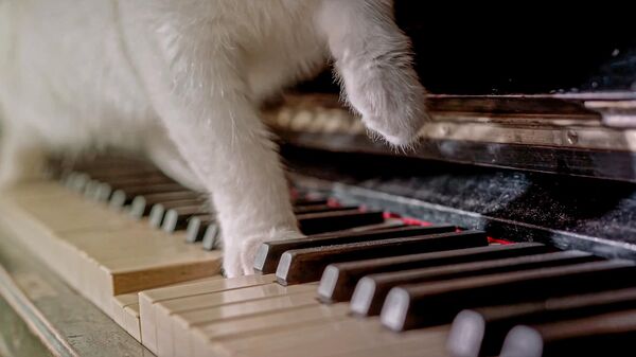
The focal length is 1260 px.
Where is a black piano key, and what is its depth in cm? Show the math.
Pixel: (387, 281)
Endpoints: (355, 293), (597, 257)
Apparent span = √((597 − 355)² + (293 − 257)²) = 245 px
True span ≈ 7.5 cm
Depth = focal length × true span / apparent span = 1260 × 7.5 / 245 = 38.6 cm
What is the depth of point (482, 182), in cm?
47.5
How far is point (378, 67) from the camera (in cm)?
44.1
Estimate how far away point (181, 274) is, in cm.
48.0
